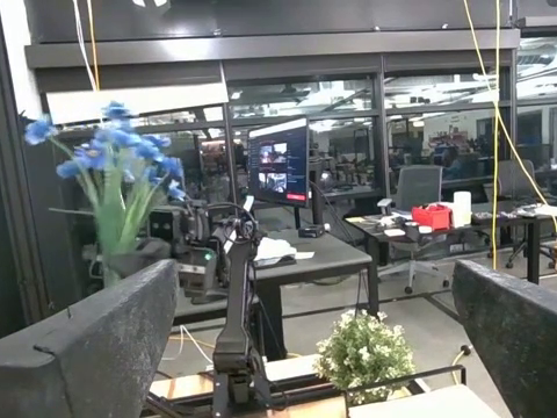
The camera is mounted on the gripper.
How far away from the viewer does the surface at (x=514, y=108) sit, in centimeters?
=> Approximately 411.1 centimeters.
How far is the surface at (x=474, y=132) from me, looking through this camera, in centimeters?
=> Approximately 403.7 centimeters.
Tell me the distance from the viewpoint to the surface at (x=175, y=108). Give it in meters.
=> Approximately 3.435 meters.
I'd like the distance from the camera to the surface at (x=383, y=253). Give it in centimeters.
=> Approximately 372.4 centimeters.
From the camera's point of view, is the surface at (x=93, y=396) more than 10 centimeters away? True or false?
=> False.
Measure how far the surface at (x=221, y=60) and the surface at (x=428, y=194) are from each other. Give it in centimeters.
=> Approximately 227.2 centimeters.
